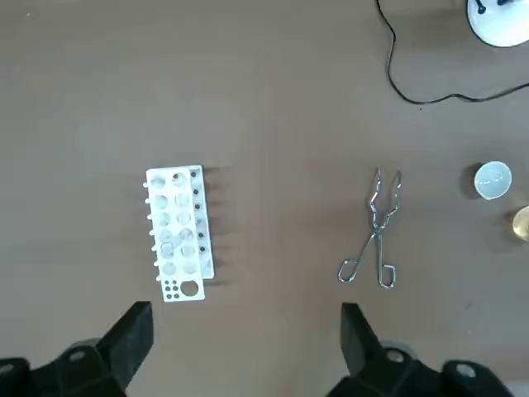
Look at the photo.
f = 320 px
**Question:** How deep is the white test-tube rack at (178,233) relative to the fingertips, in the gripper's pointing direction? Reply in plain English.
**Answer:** The axial distance from the jaws to the white test-tube rack at (178,233) is 359 mm.

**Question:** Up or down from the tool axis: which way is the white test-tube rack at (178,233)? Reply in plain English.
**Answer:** For pointing at the white test-tube rack at (178,233), the required vertical shift in gripper coordinates is down.

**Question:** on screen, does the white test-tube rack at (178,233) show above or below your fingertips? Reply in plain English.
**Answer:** In the picture, the white test-tube rack at (178,233) is above the fingertips.

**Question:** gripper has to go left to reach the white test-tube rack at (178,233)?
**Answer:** Yes

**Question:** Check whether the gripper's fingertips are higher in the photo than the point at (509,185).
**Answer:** No.

